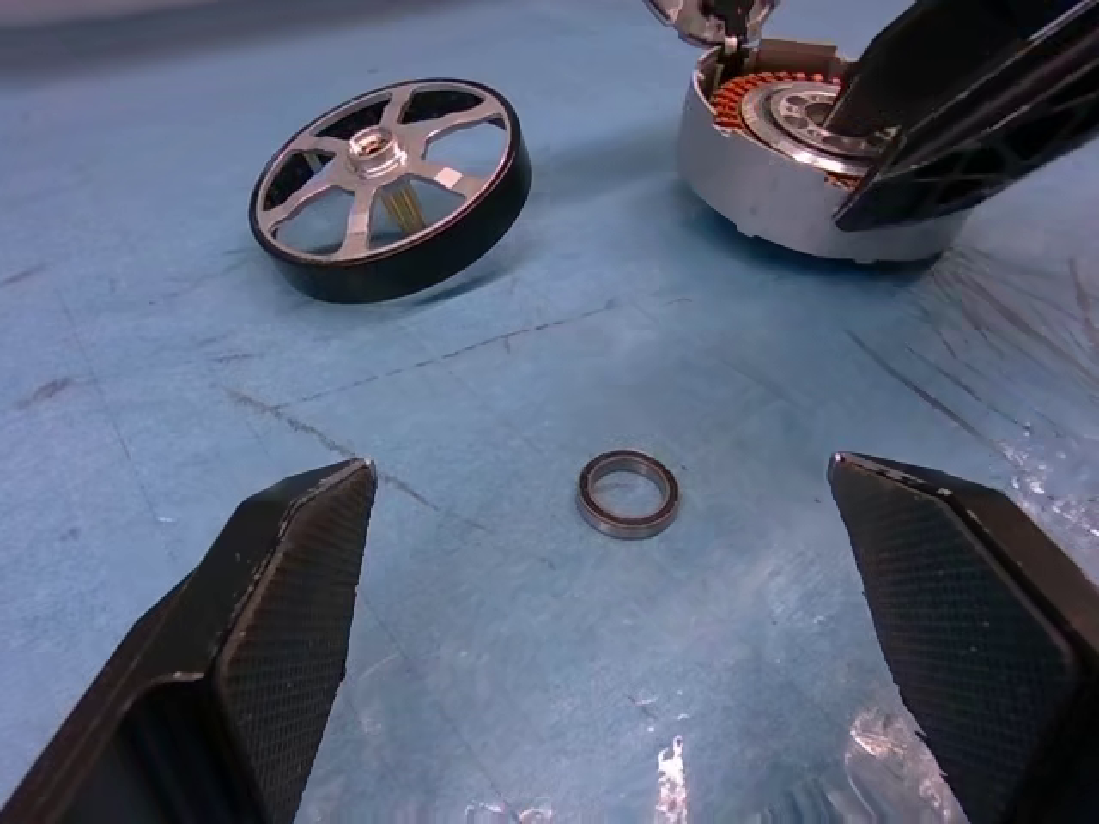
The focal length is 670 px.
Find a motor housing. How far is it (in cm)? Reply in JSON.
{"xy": [799, 162], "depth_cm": 17.2}
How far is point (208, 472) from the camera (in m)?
0.15
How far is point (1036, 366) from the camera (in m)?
0.16
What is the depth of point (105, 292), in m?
0.20
